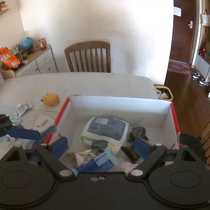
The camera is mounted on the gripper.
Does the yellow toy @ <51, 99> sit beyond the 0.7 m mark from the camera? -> No
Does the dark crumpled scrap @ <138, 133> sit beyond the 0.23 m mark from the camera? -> Yes
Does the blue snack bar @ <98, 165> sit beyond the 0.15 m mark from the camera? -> Yes
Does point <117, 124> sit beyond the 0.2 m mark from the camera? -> Yes
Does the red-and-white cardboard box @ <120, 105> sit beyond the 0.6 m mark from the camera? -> No
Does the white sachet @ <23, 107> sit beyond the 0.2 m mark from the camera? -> Yes
